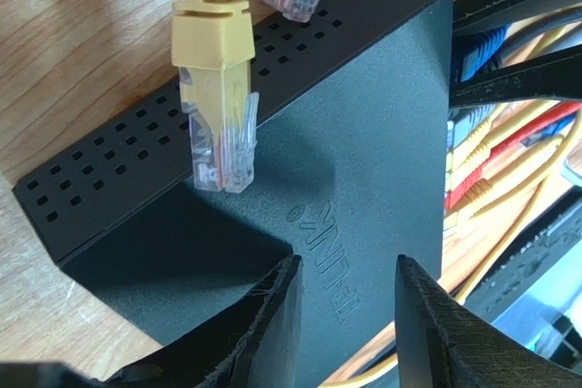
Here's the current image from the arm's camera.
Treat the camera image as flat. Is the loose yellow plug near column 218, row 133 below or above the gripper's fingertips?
above

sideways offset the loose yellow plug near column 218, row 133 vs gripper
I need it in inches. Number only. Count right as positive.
-0.8

